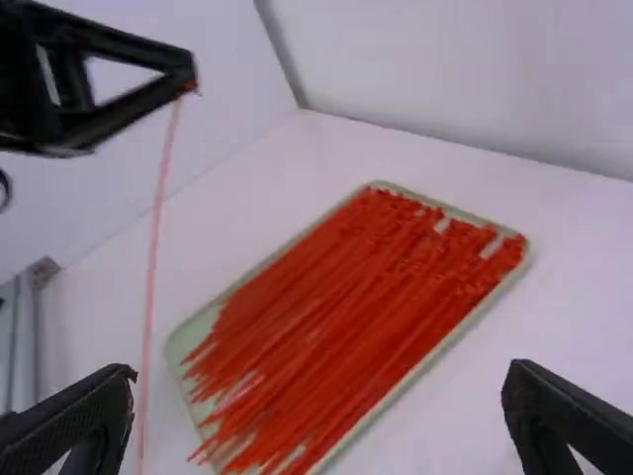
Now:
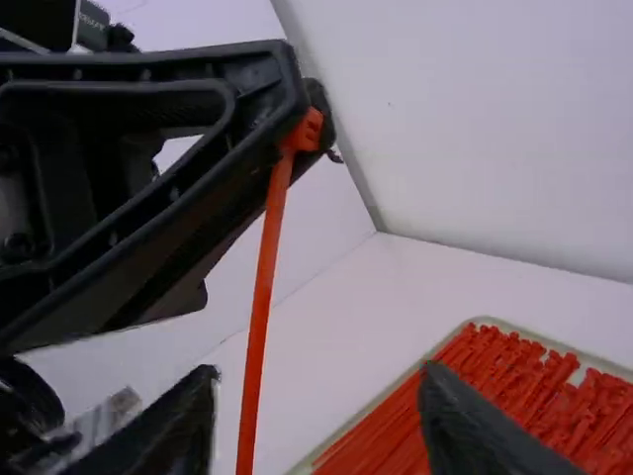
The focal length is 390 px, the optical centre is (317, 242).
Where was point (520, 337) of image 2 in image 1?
[404, 197]
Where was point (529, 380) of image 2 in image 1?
[403, 228]
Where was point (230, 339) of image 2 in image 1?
[151, 212]
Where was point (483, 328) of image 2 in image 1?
[376, 190]
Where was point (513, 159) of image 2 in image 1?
[419, 29]
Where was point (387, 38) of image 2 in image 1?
out of view
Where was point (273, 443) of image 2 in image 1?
[188, 292]
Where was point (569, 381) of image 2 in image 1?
[434, 228]
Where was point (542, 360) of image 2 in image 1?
[417, 214]
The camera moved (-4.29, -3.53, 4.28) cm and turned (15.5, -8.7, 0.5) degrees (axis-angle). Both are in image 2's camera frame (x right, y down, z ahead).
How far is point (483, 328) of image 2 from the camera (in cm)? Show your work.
Same point in image 1: (376, 190)
Lens distortion: small
With the camera's turn undone = (376, 190) rotated by (-15.5, 8.7, -0.5) degrees = (439, 296)
Shift in x = 439 - 483 = -44 px
Pixels from centre = 439 - 317 = 122 px
Depth = (focal length · move right - pixels from centre · move ahead) / shift = (390 · (-4.29) - 122 · 4.28) / (-44) = (-1673.1 - 522.16) / (-44) = -2195.26 / (-44) = 49.9 cm
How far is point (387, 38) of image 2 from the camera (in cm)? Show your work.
Same point in image 1: out of view, so can't triangulate
Depth ≈ 59.9 cm
